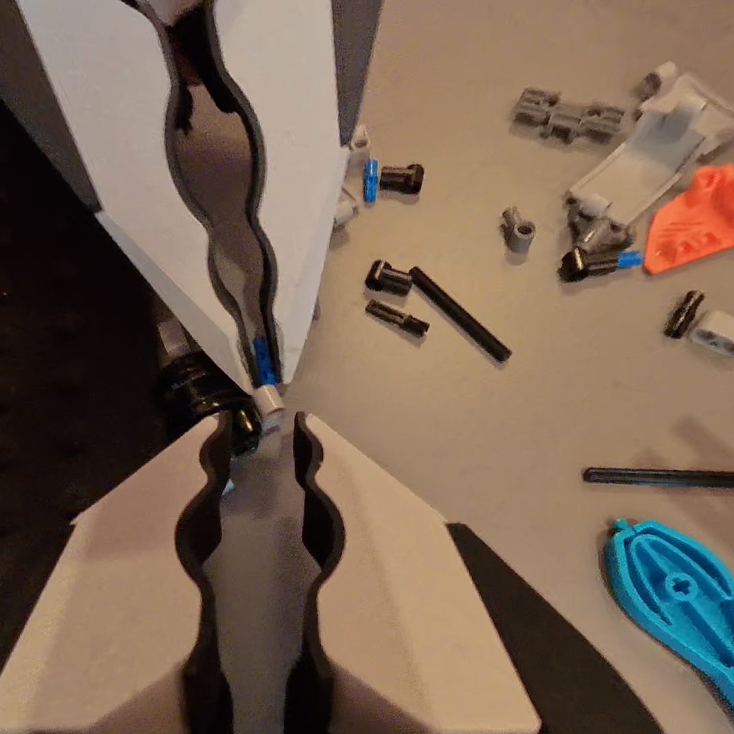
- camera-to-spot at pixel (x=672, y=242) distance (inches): 8
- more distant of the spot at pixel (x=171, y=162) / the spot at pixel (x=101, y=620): spot at pixel (x=171, y=162)
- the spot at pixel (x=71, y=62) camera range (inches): 5
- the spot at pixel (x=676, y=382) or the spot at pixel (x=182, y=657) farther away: spot at pixel (x=676, y=382)
